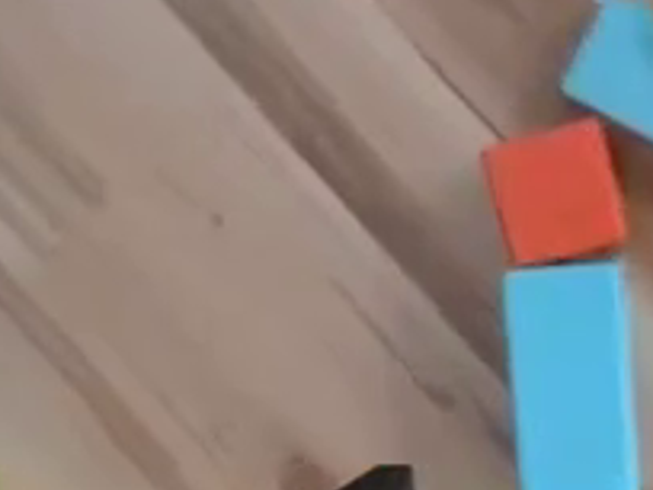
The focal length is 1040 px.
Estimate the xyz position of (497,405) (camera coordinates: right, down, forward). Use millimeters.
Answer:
(47, 44, 282)

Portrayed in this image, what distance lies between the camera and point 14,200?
1.079ft

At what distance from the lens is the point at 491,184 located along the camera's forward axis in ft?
0.843

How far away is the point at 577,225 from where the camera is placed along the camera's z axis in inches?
9.78

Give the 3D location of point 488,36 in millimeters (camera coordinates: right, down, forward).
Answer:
(44, -56, 282)

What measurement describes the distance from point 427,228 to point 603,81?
63 mm

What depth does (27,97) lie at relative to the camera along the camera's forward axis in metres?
0.327

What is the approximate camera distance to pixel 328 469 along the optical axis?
0.980 ft

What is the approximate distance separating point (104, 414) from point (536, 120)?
151 mm

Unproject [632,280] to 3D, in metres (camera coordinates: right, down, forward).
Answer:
(0.082, 0.009, 0.270)

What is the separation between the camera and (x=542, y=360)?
0.824ft

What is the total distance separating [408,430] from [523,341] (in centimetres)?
5.4

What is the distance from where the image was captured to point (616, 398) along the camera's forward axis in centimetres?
24.5

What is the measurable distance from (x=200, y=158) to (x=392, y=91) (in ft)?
0.191

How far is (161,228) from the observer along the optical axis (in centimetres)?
31.4

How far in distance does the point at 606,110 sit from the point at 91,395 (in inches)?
6.68

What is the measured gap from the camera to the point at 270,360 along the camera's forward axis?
30.4 cm
